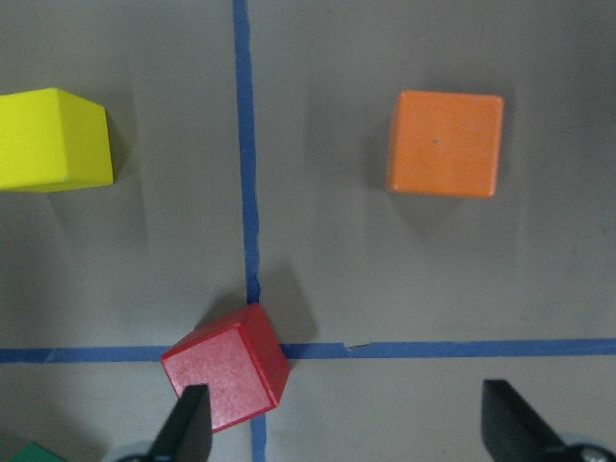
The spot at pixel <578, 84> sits twenty-five centimetres from the camera.
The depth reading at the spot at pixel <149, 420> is twenty-nine centimetres.
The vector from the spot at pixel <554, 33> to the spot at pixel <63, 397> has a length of thirty-eight centimetres.
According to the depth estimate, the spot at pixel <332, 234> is twenty-seven centimetres from the camera.
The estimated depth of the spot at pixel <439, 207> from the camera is twenty-seven centimetres.
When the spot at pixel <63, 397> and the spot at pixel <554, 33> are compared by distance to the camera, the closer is the spot at pixel <554, 33>.
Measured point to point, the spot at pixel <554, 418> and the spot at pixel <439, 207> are fourteen centimetres apart.
